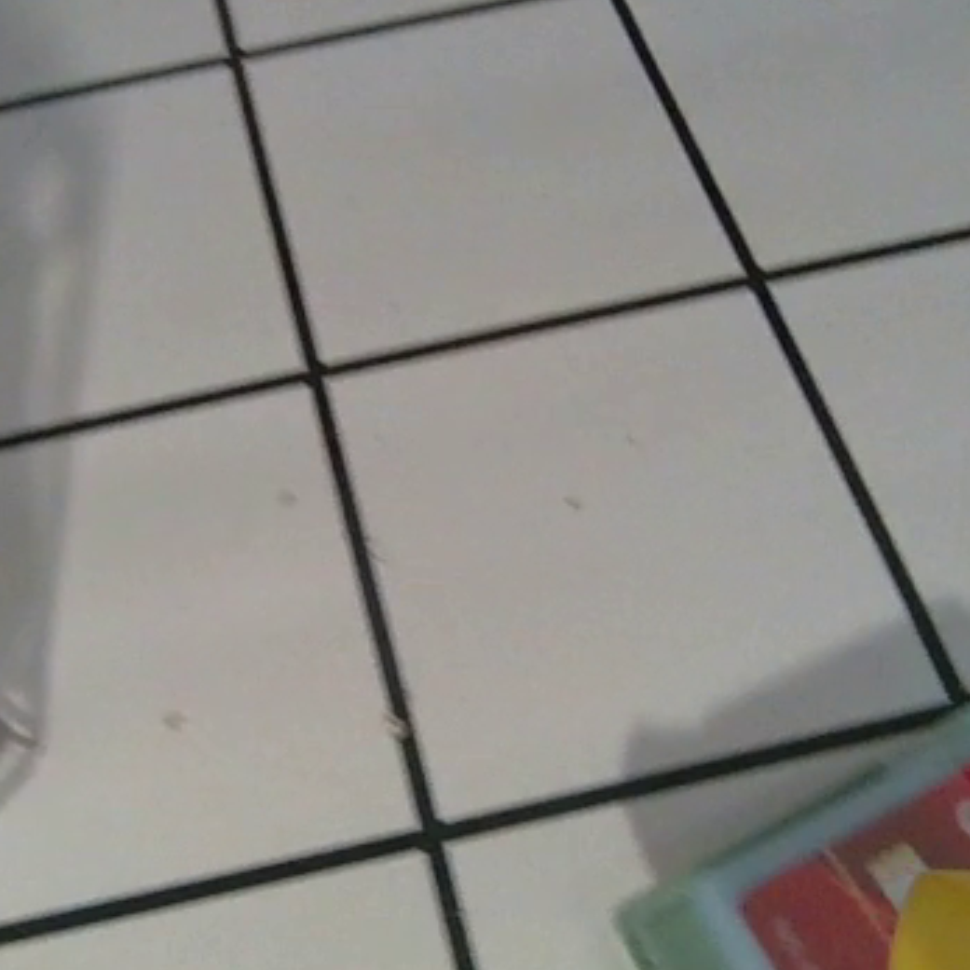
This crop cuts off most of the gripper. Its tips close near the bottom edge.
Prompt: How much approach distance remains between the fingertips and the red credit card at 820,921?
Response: 6.1 cm.

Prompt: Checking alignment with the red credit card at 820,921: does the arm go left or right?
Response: Right.

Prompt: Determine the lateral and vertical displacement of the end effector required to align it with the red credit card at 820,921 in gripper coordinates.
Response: 7.7 cm right and 6.3 cm down.

